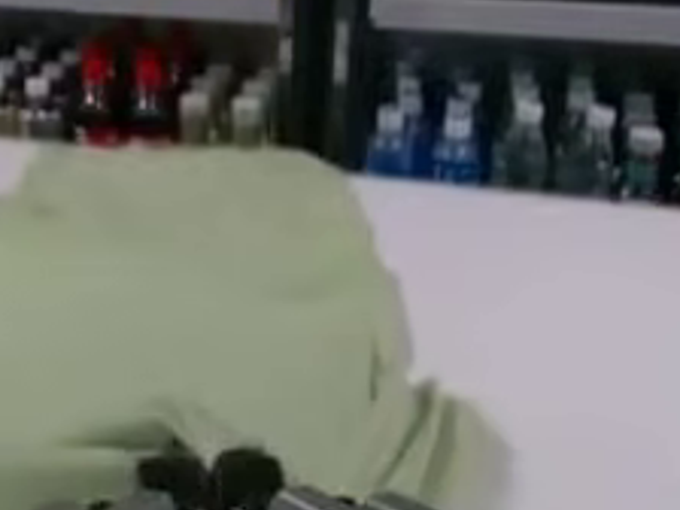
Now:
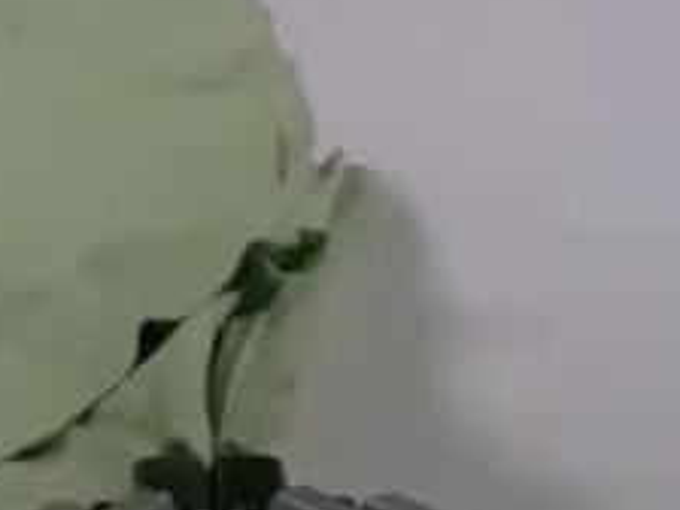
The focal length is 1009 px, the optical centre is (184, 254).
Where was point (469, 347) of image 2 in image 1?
out of view
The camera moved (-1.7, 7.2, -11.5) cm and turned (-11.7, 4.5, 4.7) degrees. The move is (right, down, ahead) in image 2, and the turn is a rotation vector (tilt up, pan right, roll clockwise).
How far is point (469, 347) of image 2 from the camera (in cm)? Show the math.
Match in image 1: out of view, so can't triangulate
Depth ~ 34.6 cm
